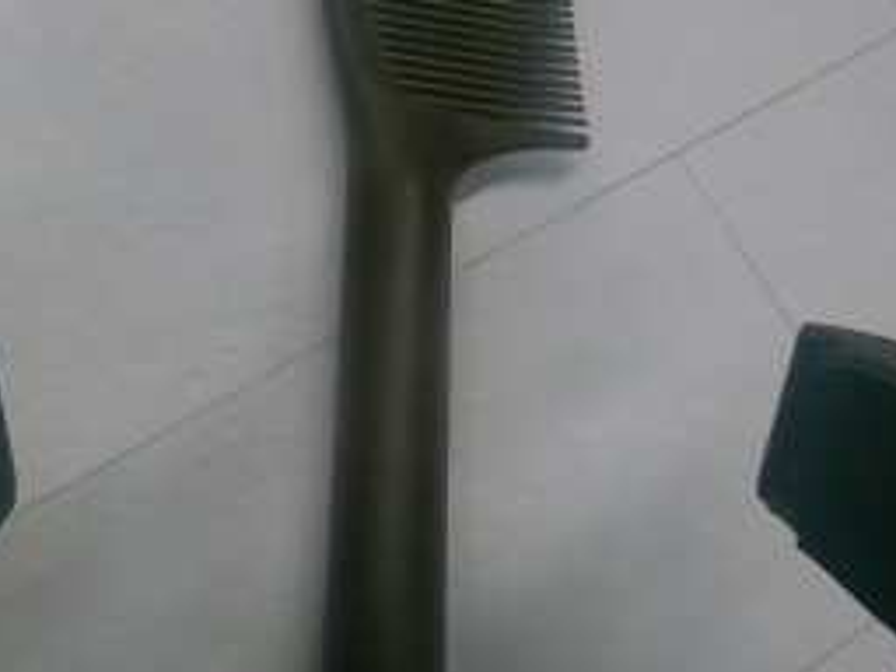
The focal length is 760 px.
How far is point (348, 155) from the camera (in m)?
0.138
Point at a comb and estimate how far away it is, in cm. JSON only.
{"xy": [456, 71], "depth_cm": 14.2}
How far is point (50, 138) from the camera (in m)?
0.139
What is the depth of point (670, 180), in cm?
14.8
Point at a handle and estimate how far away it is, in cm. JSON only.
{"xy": [390, 488], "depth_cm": 12.3}
